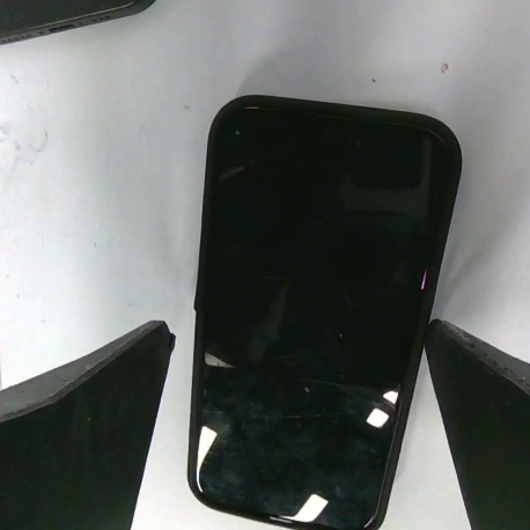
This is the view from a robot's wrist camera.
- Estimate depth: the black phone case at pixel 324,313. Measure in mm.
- 155 mm
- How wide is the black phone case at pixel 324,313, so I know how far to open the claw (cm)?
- 8.0 cm
